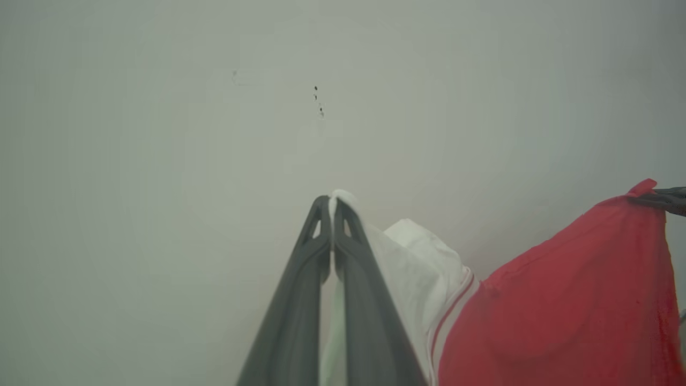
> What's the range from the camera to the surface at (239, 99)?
Approx. 39.7 centimetres.
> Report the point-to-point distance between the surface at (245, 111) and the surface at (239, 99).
Approx. 1.9 centimetres.
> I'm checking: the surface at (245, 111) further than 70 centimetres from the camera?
No.
